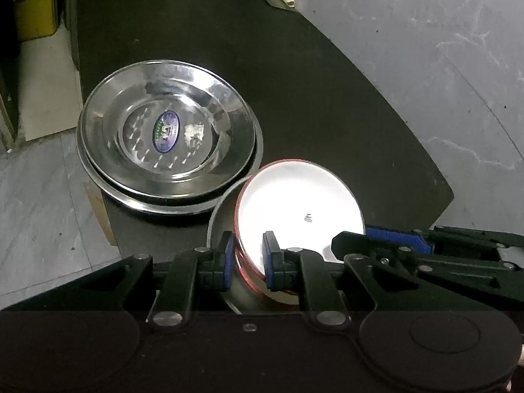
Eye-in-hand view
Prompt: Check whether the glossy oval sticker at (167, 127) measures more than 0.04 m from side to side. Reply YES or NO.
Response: NO

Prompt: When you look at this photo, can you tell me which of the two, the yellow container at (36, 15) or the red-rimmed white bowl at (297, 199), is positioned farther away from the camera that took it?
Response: The yellow container.

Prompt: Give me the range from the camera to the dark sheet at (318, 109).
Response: It's roughly 0.369 m from the lens.

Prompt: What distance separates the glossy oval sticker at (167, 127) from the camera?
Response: Approximately 0.256 m.

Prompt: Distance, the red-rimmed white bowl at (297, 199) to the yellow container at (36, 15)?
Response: Looks like 1.824 m.

